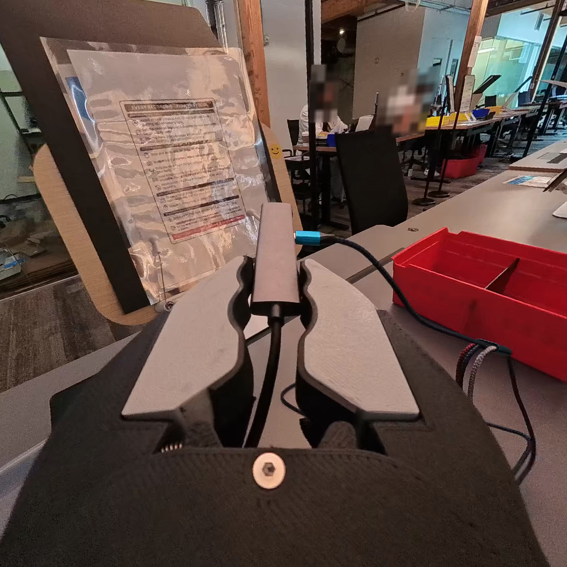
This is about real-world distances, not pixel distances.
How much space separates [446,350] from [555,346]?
127 mm

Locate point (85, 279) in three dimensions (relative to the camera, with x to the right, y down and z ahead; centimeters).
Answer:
(-23.7, -0.6, 32.1)

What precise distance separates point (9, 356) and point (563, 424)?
2267 millimetres

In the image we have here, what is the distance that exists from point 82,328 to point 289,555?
6.934 feet

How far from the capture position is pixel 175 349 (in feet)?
0.258

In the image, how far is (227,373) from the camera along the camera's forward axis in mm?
72

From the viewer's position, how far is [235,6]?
92.69 inches

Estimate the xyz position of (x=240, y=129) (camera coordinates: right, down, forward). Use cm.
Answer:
(-6.6, -23.7, 41.3)

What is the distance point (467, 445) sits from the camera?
0.059 meters

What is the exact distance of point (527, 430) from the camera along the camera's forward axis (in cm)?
33.8

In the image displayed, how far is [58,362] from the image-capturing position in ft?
4.826

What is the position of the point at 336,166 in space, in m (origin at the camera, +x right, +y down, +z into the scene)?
(0.538, -1.216, 2.829)

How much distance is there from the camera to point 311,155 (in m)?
1.971

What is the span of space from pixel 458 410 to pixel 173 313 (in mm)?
84

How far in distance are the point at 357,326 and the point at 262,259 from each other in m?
0.065

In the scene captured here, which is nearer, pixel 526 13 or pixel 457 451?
pixel 457 451

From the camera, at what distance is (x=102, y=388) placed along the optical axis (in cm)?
6.8

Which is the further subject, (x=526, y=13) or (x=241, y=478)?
(x=526, y=13)

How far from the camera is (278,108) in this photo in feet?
16.047

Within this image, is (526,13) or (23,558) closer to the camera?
(23,558)

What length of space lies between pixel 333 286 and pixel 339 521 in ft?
0.237
